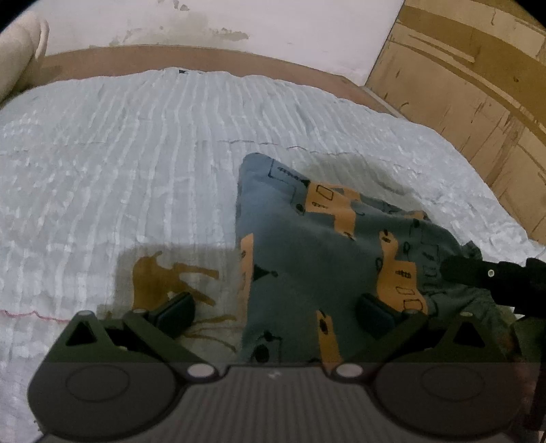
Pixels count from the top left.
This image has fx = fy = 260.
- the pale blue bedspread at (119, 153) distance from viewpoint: 0.22 m
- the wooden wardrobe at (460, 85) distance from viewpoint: 0.68 m
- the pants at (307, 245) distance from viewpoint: 0.15 m
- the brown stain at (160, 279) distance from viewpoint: 0.14 m
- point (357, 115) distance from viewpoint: 0.46 m
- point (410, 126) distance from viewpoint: 0.58 m
